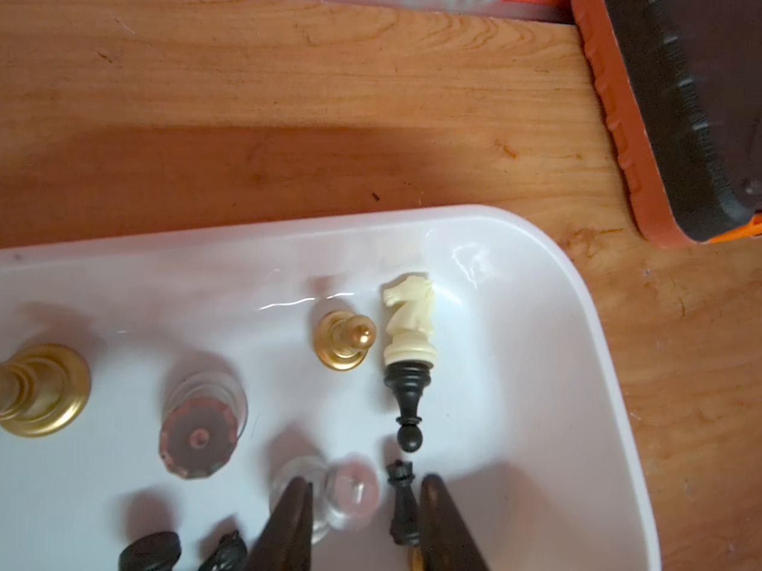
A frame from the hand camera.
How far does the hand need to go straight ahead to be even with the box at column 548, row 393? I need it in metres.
That'd be 0.07 metres.
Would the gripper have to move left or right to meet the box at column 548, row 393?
I'd say right.
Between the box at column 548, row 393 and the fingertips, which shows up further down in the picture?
In the picture, the fingertips appear further down.
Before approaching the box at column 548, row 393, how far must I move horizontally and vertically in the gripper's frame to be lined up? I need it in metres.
You'd move 0.08 metres to the right and 0.04 metres down.
